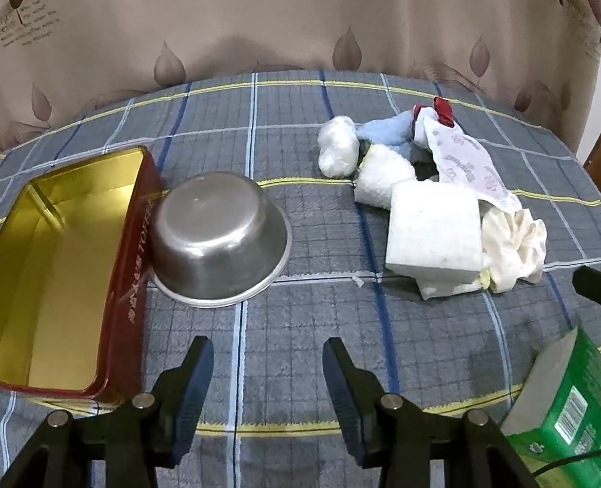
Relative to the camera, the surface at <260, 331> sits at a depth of 7.7 inches.
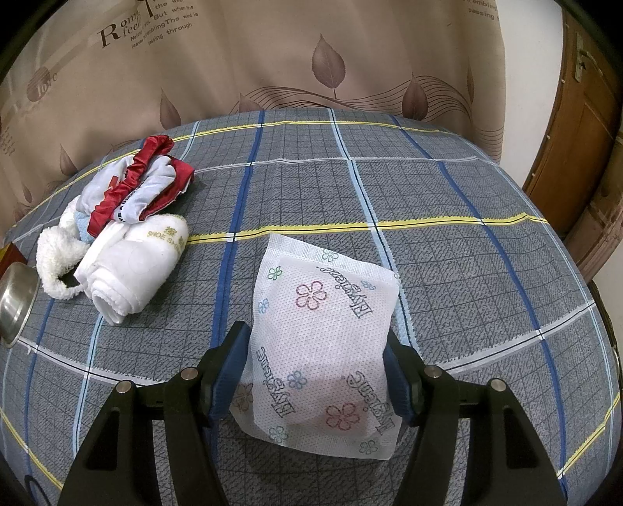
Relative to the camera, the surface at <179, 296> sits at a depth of 5.3 inches.
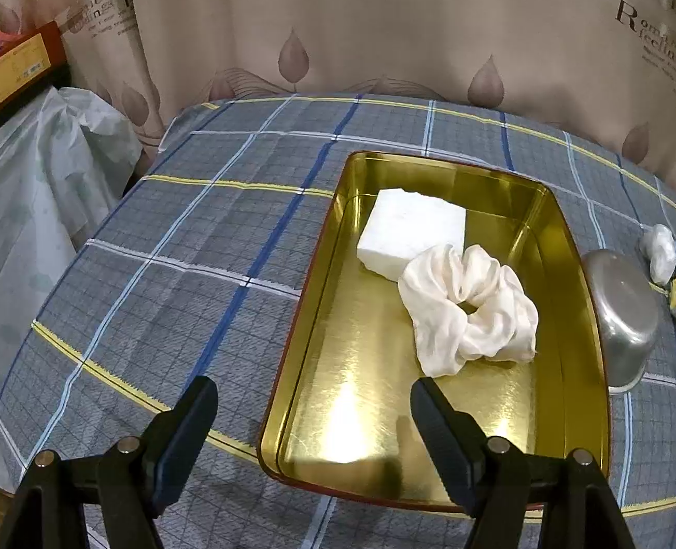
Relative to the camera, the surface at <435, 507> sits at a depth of 3.8 inches.
